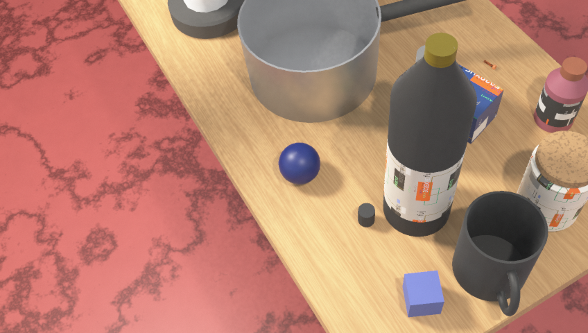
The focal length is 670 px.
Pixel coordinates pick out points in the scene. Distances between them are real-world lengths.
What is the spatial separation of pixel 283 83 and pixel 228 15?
21.4 centimetres

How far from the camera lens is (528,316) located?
5.133ft

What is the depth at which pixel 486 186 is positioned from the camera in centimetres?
89.9

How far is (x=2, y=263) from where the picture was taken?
1745 millimetres

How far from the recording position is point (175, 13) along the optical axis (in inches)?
42.21

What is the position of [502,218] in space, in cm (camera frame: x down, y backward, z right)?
(6.3, -81.4, 25.2)

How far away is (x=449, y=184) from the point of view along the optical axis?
2.535 feet

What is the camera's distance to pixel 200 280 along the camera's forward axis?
1.677 meters

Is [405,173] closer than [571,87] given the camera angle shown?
Yes

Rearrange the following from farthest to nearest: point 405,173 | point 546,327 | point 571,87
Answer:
point 546,327 → point 571,87 → point 405,173

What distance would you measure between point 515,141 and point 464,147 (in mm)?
241

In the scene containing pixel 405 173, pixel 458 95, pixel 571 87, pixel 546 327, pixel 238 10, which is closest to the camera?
pixel 458 95

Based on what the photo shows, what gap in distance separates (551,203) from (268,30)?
19.61 inches

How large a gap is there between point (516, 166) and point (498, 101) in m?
0.092

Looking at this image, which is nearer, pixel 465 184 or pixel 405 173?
pixel 405 173

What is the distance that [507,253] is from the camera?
84.1cm

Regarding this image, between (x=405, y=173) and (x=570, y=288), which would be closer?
(x=405, y=173)

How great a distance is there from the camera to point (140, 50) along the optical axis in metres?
2.118

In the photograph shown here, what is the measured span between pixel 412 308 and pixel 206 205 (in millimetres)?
1077

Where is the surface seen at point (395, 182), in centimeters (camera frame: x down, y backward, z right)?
(1.9, -78.7, 11.9)

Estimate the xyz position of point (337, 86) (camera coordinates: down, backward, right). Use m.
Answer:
(-0.109, -0.916, 0.059)

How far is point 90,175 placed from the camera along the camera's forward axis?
187.4cm

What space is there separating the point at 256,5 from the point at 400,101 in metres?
0.390
